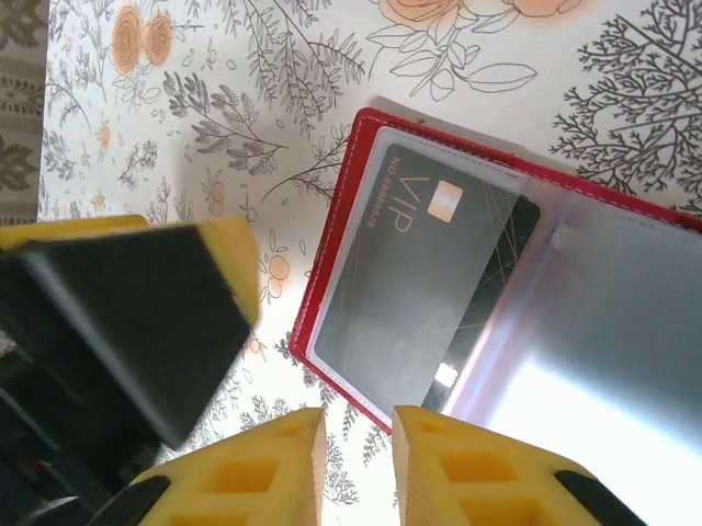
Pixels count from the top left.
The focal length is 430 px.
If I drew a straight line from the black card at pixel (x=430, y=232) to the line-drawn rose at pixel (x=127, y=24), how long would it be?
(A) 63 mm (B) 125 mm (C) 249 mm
C
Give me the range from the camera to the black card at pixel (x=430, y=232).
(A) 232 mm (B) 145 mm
B
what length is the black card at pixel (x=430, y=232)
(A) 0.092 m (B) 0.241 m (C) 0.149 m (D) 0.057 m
A
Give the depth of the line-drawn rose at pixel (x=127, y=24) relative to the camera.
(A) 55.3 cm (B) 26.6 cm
B
